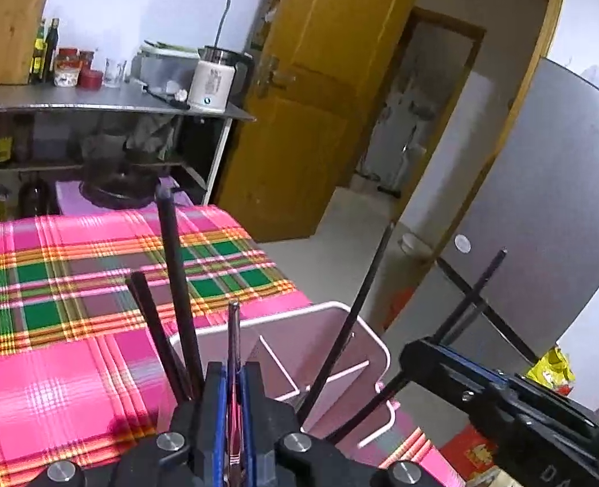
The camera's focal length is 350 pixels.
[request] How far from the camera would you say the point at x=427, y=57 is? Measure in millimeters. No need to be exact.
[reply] 3161 mm
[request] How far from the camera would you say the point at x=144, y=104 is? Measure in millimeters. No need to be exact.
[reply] 1052 mm
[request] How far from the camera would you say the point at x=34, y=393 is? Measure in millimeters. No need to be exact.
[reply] 218 mm
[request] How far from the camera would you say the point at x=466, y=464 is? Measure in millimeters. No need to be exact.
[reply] 1082 mm
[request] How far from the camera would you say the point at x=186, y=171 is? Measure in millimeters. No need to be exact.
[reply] 1516 mm
